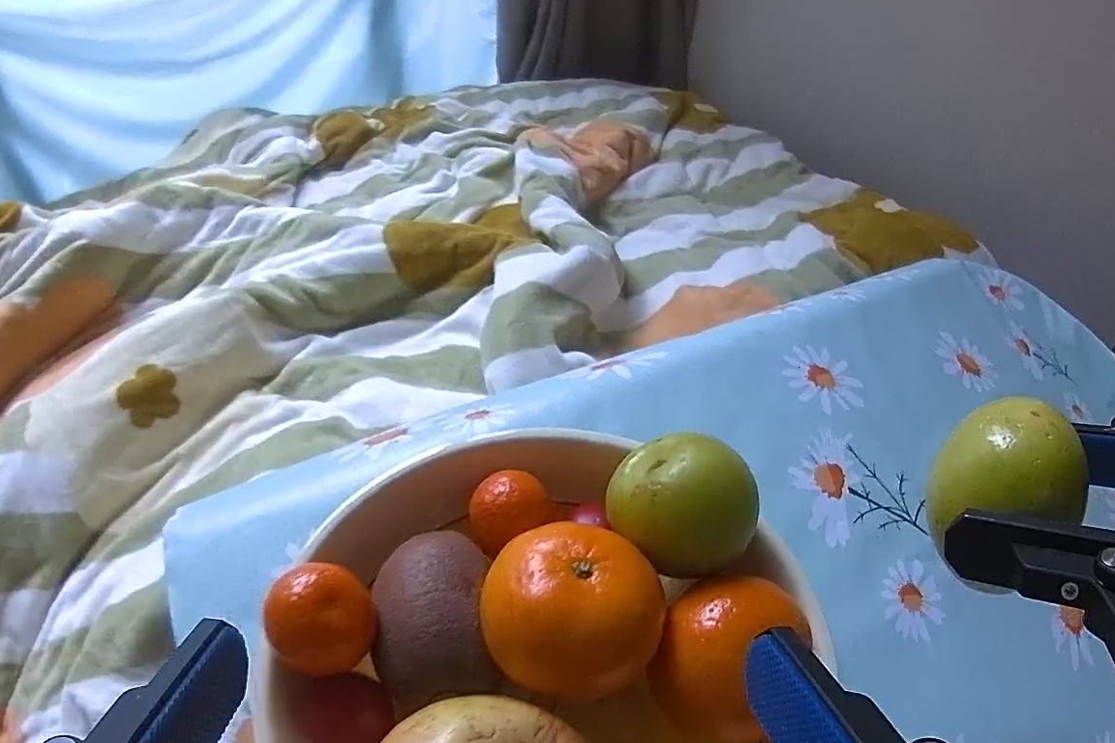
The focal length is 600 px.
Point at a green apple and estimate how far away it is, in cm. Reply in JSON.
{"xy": [682, 491], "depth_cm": 18.3}
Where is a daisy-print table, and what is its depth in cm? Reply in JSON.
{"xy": [985, 695], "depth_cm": 19.1}
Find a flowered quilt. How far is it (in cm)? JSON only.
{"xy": [213, 330], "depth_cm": 54.9}
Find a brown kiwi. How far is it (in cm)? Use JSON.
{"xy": [427, 620], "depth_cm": 18.5}
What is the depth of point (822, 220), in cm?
67.3
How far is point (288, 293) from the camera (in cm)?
59.2
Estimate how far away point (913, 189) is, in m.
0.799
